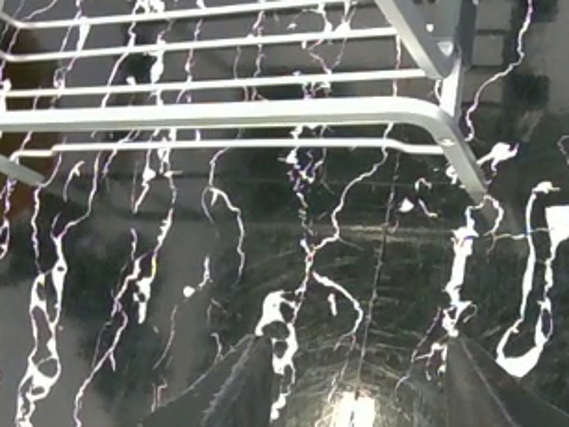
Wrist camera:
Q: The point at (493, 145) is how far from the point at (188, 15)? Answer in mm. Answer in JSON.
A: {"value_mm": 222}
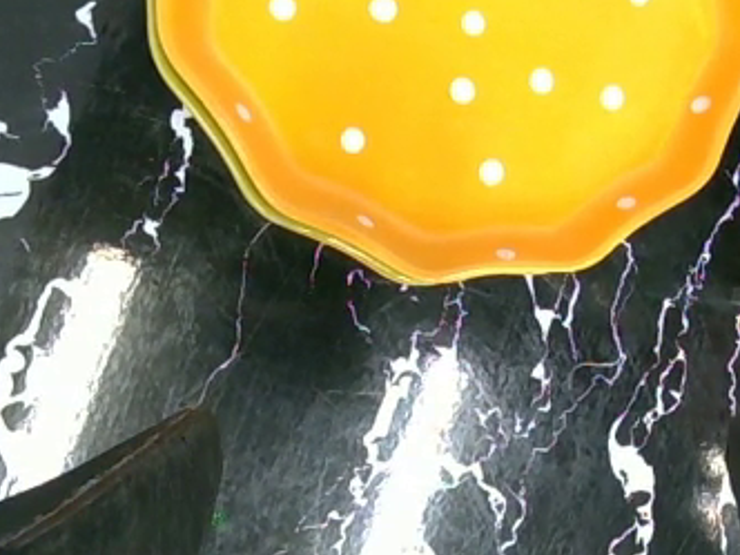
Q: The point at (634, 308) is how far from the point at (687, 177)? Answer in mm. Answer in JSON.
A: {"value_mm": 72}
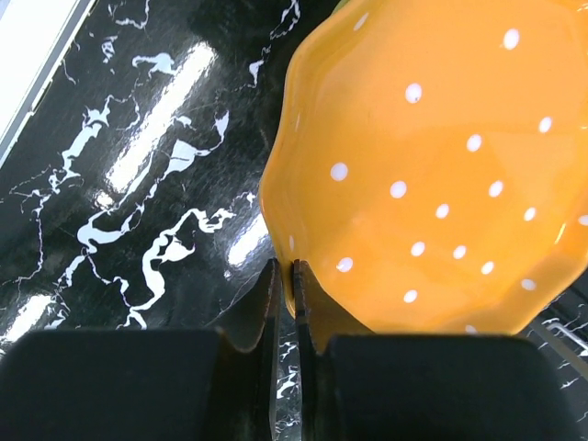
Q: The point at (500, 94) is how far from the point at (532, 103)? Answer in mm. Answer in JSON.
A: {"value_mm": 18}
